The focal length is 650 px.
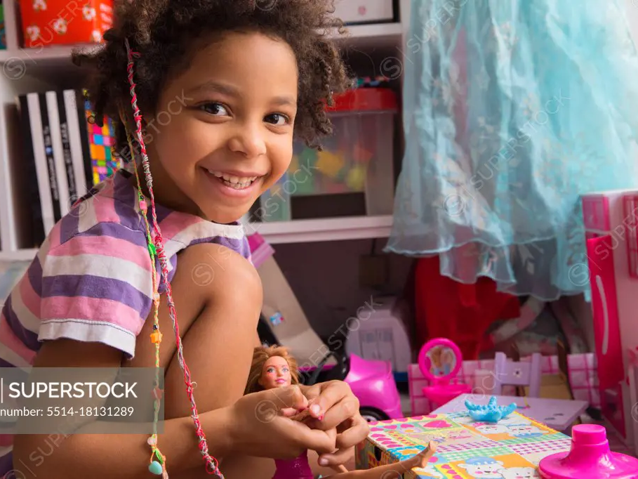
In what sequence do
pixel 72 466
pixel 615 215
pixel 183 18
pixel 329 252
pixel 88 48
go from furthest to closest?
1. pixel 329 252
2. pixel 88 48
3. pixel 615 215
4. pixel 183 18
5. pixel 72 466

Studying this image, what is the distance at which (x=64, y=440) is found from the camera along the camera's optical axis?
20.7 inches

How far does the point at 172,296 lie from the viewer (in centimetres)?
59

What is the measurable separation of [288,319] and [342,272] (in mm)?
360

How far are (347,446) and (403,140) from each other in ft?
2.89

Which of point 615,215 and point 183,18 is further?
point 615,215

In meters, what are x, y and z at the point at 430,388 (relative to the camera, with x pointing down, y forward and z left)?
(0.25, 1.10, -0.19)

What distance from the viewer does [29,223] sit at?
4.46 ft

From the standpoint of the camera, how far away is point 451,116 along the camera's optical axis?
121 centimetres

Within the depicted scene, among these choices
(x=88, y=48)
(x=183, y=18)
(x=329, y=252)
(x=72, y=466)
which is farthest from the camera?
(x=329, y=252)

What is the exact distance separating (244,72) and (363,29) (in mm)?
733

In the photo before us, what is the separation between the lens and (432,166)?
1.20 m

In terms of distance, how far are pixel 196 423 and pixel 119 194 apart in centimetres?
23

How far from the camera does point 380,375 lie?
3.77ft

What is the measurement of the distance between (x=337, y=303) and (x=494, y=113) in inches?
26.2

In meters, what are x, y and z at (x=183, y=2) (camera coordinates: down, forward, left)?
(-0.23, 0.63, 0.13)

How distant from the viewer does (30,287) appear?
63 centimetres

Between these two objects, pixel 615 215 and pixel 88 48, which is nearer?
pixel 615 215

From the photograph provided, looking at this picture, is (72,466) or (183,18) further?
(183,18)

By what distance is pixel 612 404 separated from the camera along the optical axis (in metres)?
1.09

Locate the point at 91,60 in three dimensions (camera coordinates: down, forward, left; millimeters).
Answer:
(-199, 729, 253)

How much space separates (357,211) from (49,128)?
64 centimetres

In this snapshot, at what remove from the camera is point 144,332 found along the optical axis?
1.88ft
